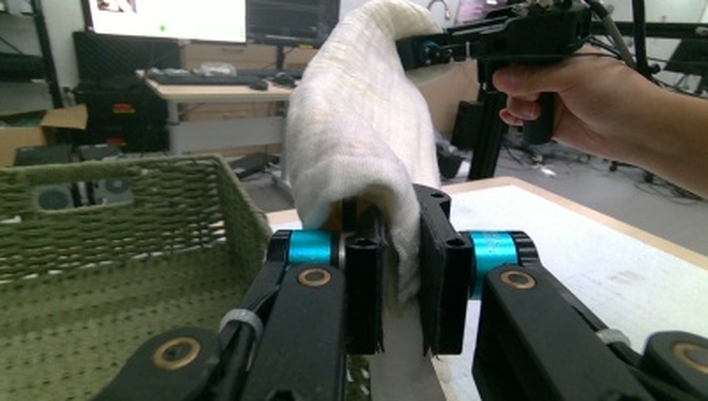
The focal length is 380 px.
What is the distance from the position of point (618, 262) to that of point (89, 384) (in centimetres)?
62.5

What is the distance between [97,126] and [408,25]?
2786 millimetres

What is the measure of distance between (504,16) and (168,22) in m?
1.699

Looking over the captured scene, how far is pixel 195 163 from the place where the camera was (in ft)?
1.345

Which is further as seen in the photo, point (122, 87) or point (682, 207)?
point (682, 207)

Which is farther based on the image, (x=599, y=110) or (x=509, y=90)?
(x=509, y=90)

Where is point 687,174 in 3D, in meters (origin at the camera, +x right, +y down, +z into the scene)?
(0.225, -0.018, 0.256)

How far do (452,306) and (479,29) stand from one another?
0.856ft

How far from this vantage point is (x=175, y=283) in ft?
1.282

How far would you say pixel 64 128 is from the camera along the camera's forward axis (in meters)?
2.140

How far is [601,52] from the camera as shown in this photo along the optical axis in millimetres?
267

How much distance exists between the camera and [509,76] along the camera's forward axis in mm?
287

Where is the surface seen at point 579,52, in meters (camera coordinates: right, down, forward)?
(0.159, -0.105, 0.268)

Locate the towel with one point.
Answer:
(361,136)

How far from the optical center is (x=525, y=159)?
11.053 ft

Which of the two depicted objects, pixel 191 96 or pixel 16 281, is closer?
pixel 16 281

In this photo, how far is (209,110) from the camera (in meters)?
2.132

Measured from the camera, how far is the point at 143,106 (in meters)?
2.452
